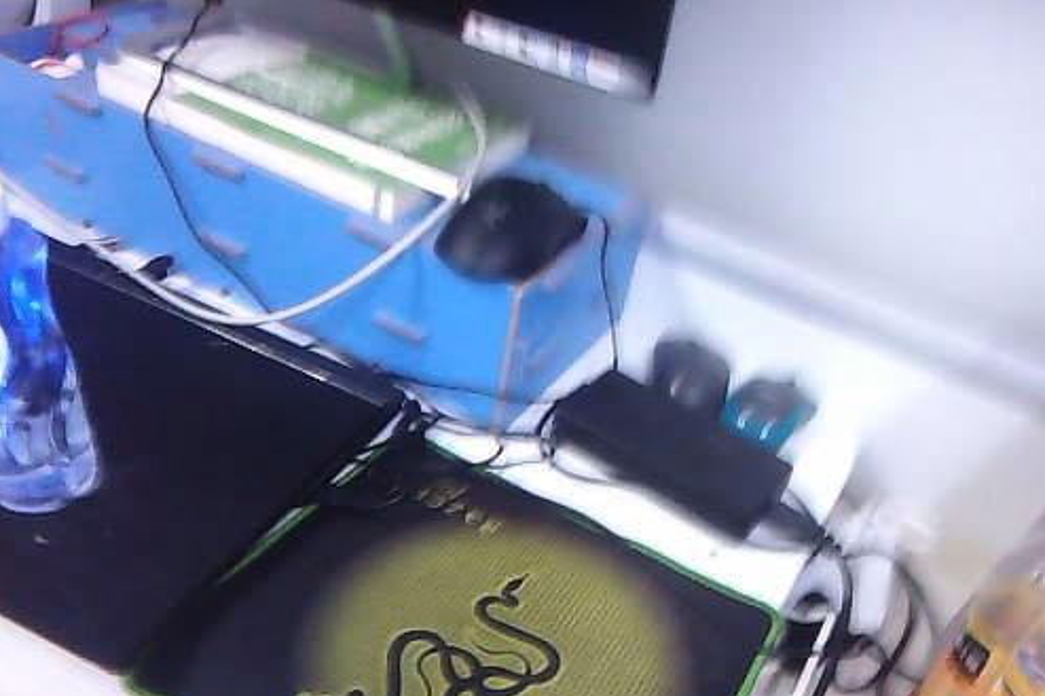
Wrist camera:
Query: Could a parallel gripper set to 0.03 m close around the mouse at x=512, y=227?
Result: nope
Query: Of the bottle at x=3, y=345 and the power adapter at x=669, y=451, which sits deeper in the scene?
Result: the power adapter
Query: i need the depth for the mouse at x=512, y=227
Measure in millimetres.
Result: around 618 mm
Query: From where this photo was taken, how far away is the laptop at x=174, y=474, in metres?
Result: around 0.559 m
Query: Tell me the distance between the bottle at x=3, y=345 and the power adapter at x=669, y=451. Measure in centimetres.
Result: around 38.7 cm
